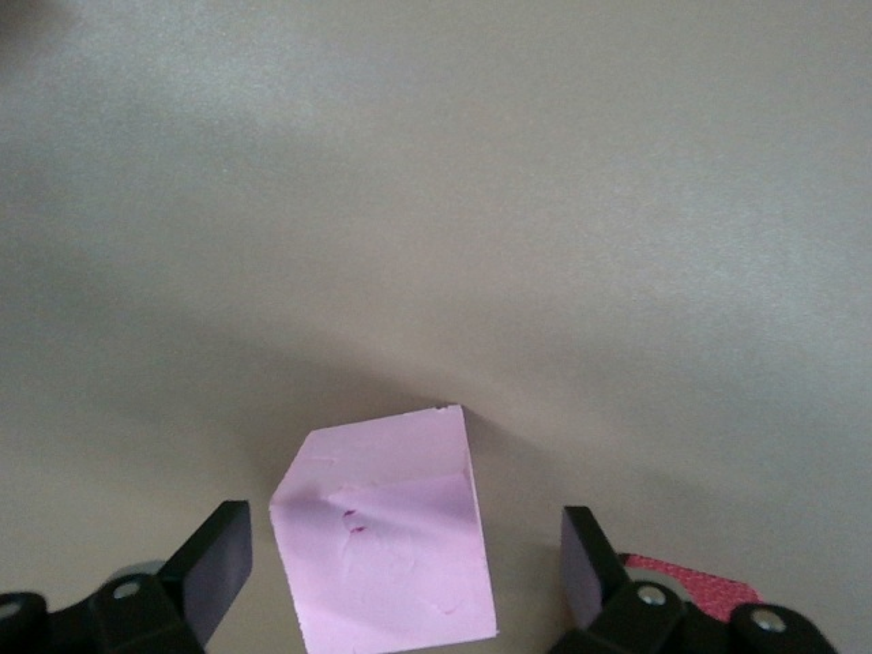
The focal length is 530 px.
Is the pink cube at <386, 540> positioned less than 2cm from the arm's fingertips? yes
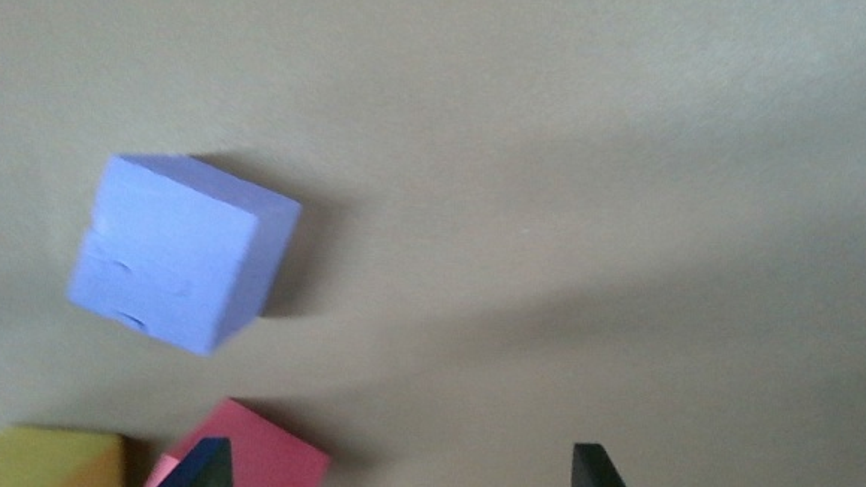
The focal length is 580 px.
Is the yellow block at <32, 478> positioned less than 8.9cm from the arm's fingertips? no
